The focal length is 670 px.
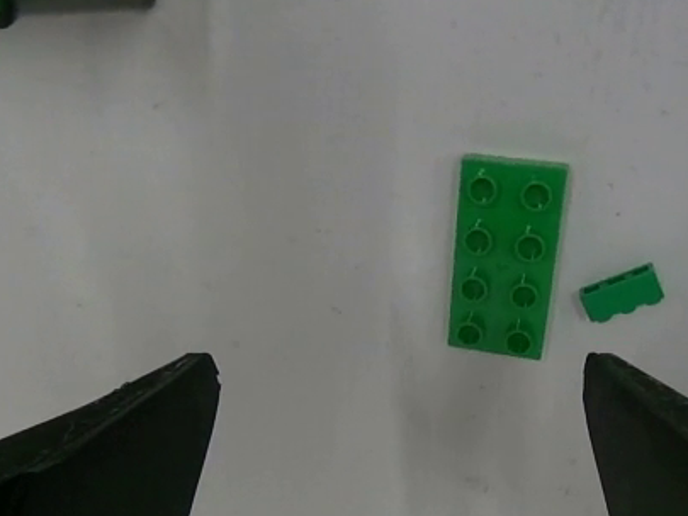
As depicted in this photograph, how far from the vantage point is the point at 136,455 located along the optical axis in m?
0.113

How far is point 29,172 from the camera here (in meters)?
0.264

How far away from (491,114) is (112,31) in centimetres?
12.8

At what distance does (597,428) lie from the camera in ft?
0.429

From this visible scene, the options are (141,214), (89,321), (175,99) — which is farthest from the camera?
(89,321)

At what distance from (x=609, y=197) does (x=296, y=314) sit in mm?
116

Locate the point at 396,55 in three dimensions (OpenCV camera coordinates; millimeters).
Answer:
(16, -60, 202)

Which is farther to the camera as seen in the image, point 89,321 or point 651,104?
point 89,321

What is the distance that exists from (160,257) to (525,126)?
14.2 centimetres

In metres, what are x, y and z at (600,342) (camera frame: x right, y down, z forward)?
(0.084, 0.027, 0.208)

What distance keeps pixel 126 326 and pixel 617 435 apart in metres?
0.208

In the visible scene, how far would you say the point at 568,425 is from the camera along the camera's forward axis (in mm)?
222

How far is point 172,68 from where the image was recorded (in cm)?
22.9

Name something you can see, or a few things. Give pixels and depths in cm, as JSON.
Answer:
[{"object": "matte white counter", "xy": [296, 136], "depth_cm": 22.2}, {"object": "flat green eight-stud plate", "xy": [513, 255], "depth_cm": 20.0}]

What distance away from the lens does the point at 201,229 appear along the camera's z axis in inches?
9.71

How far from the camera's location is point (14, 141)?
261 mm

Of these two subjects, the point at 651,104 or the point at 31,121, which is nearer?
the point at 651,104

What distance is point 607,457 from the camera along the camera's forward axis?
12.3 cm
